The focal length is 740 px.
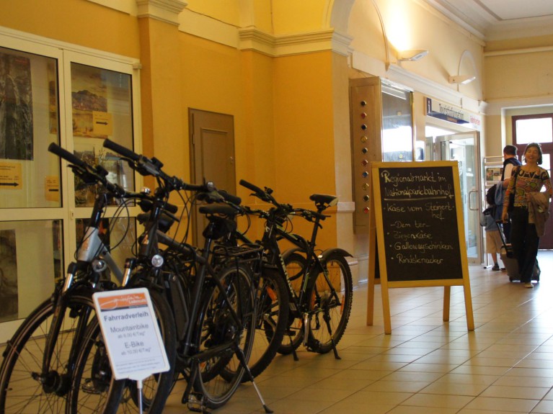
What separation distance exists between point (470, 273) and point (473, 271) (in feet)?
1.38

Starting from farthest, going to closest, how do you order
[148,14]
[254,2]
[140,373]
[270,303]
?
[254,2], [148,14], [270,303], [140,373]

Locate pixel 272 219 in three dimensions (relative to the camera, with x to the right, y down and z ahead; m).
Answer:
(-0.02, 0.07, 3.97)

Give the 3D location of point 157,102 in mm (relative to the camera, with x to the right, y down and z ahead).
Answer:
(-1013, -891, 6295)

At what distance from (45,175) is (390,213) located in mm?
2565

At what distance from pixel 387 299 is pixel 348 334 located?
0.39 m

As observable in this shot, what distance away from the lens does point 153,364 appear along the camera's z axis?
2.43m

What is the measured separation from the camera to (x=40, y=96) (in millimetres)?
5466

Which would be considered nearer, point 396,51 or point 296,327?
point 296,327

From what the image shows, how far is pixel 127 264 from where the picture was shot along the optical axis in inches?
102

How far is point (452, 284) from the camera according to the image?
5226 mm

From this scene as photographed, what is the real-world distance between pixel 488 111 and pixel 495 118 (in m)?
0.21

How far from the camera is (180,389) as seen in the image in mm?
3753

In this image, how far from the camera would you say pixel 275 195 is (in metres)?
8.27

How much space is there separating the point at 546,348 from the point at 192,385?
2.40 m

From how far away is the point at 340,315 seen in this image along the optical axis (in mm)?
4802

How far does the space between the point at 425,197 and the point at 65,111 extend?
2772 millimetres

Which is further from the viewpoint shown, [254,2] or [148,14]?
[254,2]

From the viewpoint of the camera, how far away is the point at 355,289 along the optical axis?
323 inches

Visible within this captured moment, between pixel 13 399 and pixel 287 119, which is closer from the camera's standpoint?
pixel 13 399

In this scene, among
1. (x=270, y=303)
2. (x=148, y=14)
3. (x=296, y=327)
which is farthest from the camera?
(x=148, y=14)

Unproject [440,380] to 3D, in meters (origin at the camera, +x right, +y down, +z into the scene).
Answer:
(0.83, 0.87, 3.69)

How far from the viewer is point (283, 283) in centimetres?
379
